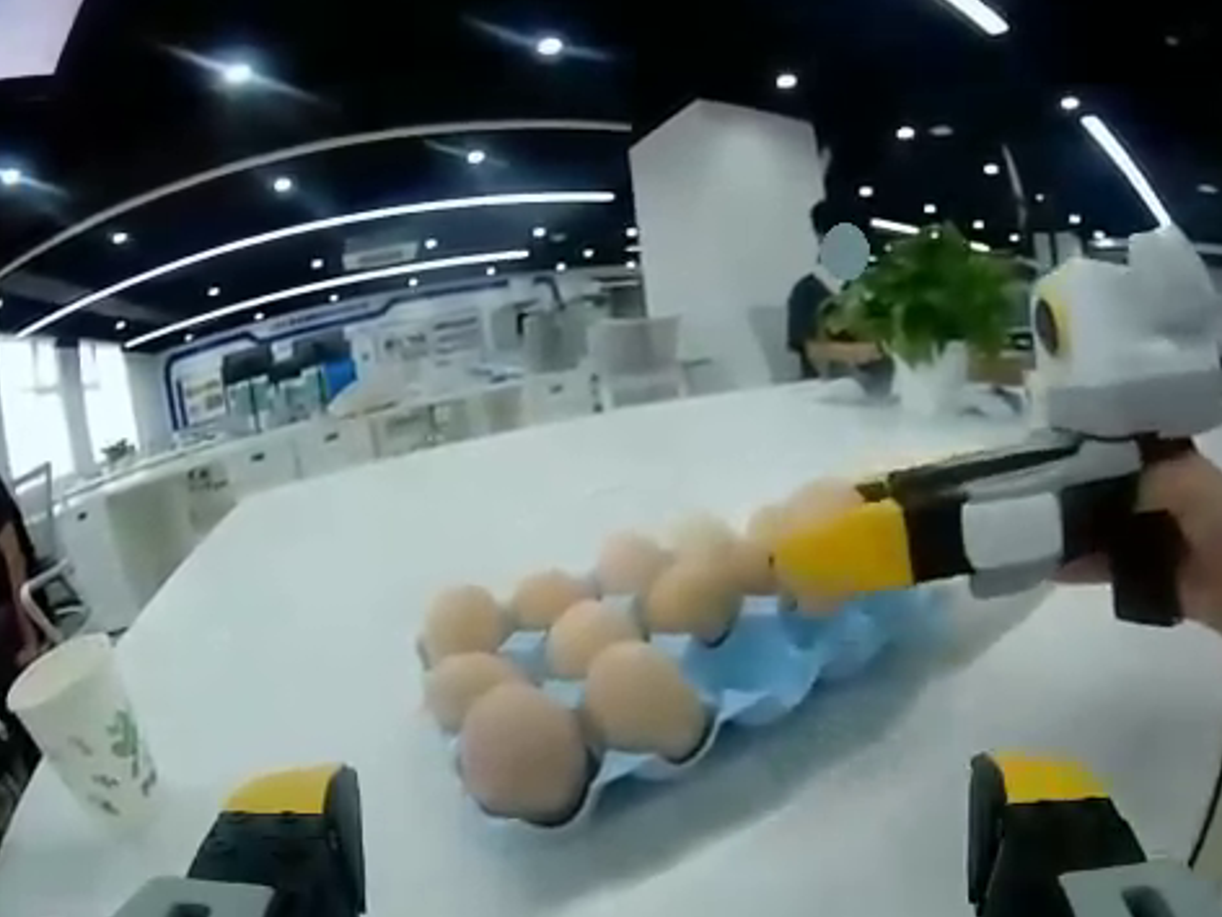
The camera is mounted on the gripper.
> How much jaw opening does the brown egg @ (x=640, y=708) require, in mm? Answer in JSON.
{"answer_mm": 40}
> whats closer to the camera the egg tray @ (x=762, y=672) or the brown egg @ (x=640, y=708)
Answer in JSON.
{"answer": "brown egg"}
